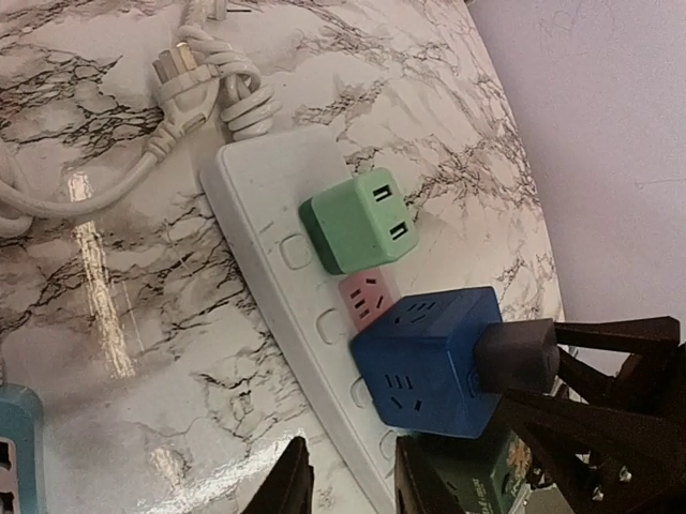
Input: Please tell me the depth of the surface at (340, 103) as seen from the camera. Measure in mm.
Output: I'd say 258 mm.
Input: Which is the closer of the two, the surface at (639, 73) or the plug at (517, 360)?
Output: The plug at (517, 360) is in front.
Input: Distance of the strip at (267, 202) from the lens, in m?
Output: Roughly 0.167 m.
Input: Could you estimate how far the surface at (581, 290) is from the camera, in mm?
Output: I'd estimate 572 mm.
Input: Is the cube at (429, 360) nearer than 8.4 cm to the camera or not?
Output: No.
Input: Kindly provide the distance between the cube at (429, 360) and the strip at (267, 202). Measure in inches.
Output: Straight line: 4.1 in.
